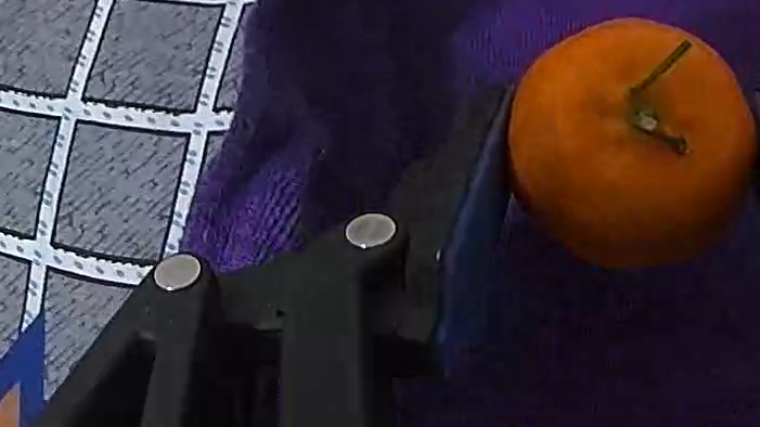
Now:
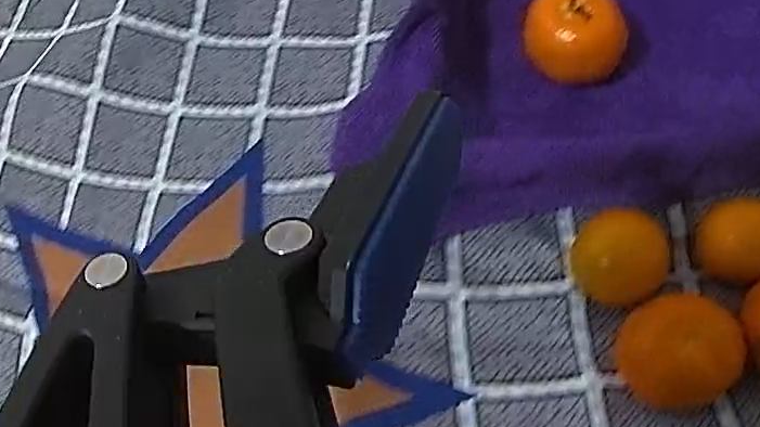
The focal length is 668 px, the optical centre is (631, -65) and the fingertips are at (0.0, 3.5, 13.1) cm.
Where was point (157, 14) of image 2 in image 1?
out of view
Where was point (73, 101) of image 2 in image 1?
out of view
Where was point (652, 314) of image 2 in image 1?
out of view
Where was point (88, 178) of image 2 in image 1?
out of view
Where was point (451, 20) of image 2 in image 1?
[357, 108]
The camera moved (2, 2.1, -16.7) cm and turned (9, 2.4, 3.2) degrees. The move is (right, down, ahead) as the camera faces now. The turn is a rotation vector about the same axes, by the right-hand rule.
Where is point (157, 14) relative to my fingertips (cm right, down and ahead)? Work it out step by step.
Match in image 1: out of view, so can't triangulate
Depth by eye ≈ 25.4 cm
Right of the camera ≈ -22.2 cm
Down from the camera ≈ 3.7 cm
Offset = (right, down, depth) - fingertips = (-22.2, 3.7, 25.4) - (0.0, 3.5, 13.1) = (-22.2, 0.2, 12.3) cm
Between the fingers? no
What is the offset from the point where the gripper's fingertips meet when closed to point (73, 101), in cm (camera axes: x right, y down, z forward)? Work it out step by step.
Match in image 1: out of view, so can't triangulate
Depth by eye ≈ 20.9 cm
Right of the camera ≈ -24.5 cm
Down from the camera ≈ 7.3 cm
Offset = (right, down, depth) - fingertips = (-24.5, 7.3, 20.9) - (0.0, 3.5, 13.1) = (-24.5, 3.8, 7.8) cm
Between the fingers? no
